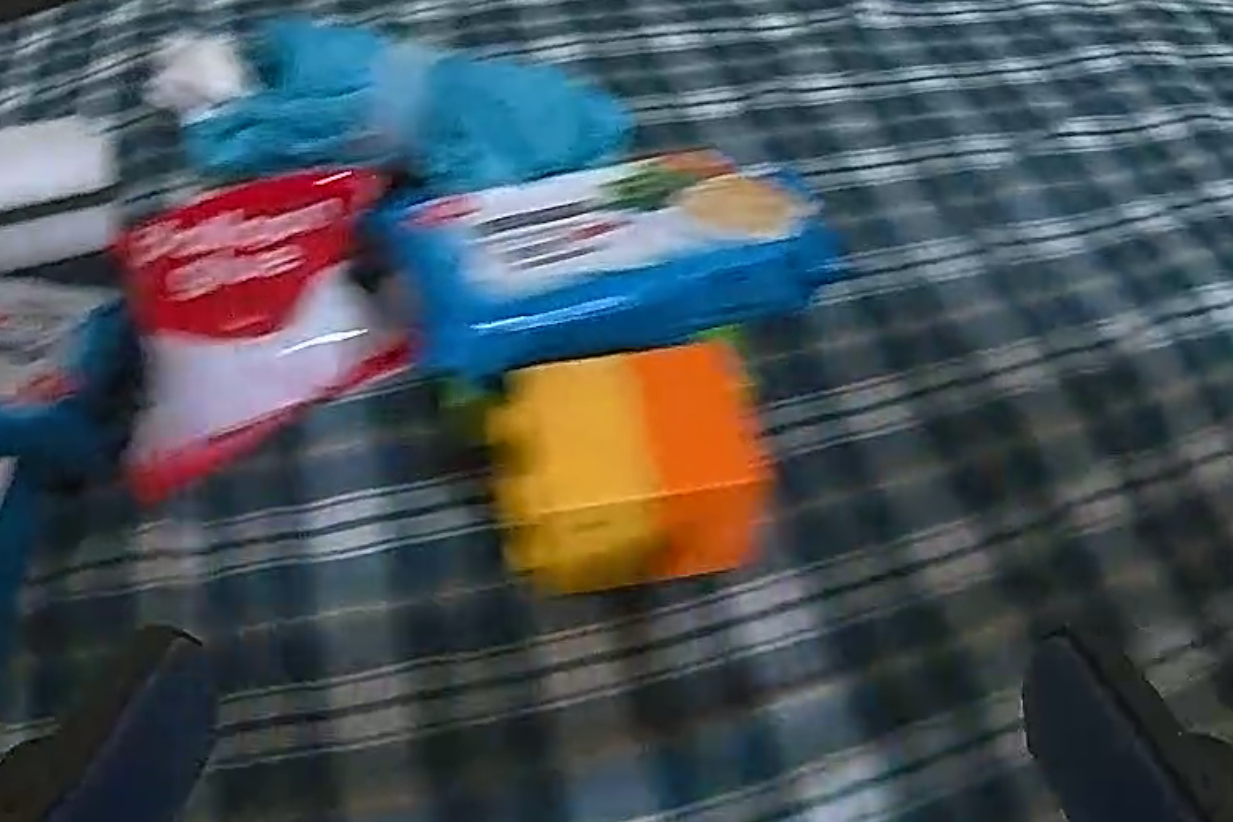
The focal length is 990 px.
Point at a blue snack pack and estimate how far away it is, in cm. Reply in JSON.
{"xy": [633, 256], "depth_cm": 18.7}
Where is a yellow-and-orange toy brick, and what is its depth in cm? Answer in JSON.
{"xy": [633, 466], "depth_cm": 16.5}
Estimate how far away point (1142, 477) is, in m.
0.200
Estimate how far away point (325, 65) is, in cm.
22.5
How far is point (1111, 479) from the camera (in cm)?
20.0
